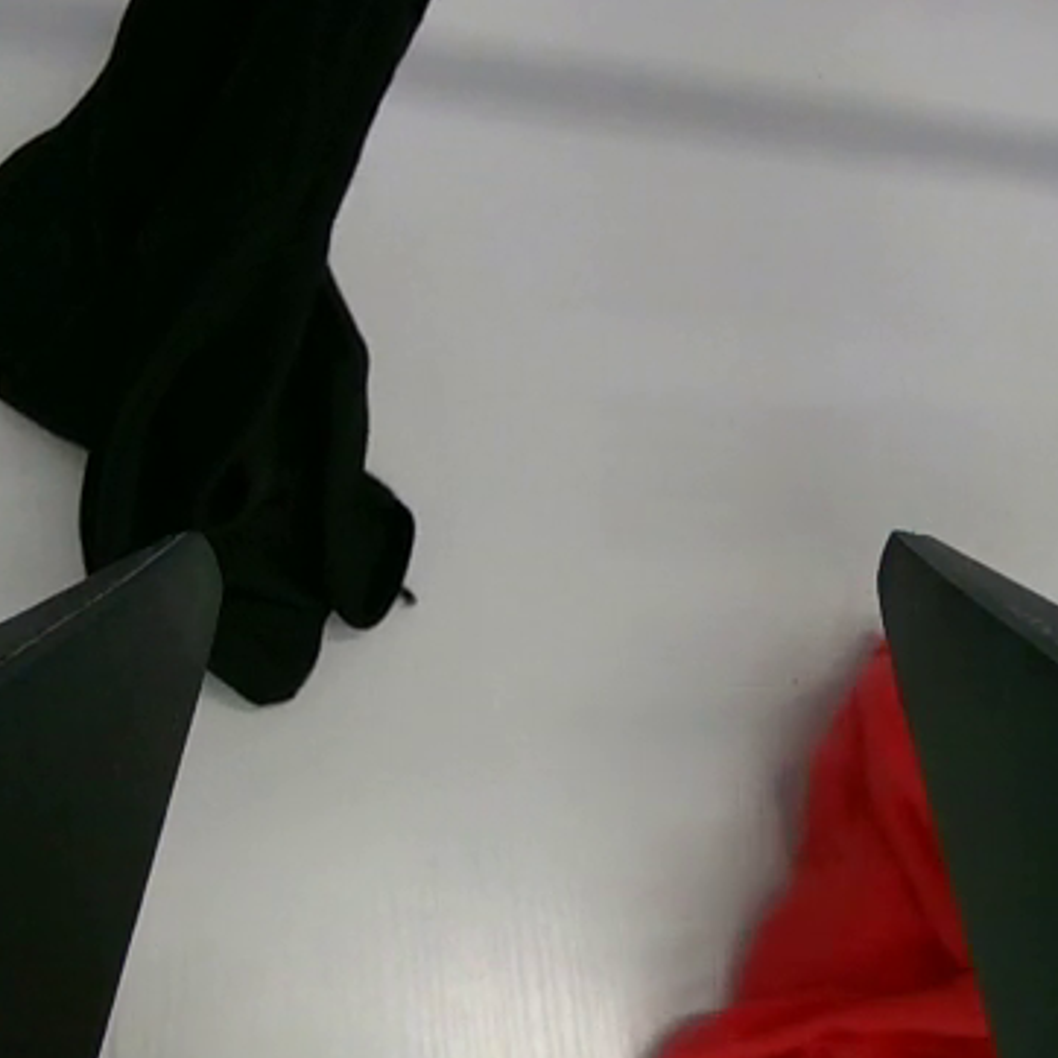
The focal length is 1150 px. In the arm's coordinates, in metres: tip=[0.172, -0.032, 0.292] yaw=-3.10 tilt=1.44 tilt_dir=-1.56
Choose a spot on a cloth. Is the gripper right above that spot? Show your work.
Cloth: pixel (854, 1012)
Where the gripper would land: (369, 902)
Offset right in the picture: about 0.150 m
Offset up in the picture: about -0.035 m
Picture right, in the arm's axes = (cos(yaw), sin(yaw)) = (cos(-3.10), sin(-3.10)) = (-0.999, -0.042)
Picture up, in the arm's axes = (-sin(yaw), cos(yaw)) = (0.042, -0.999)
Move = offset right * picture right + offset up * picture up = 0.150 * (-0.999, -0.042) + (-0.035) * (0.042, -0.999) = (-0.151, 0.029) m
New position = tip + move = (0.172, -0.032) + (-0.151, 0.029) = (0.021, -0.003) m
Length of the move = sqrt((-0.151)^2 + 0.029^2) = 0.154 m
Lined up (within 0.02 m)? 0.154 >= 0.02, so no
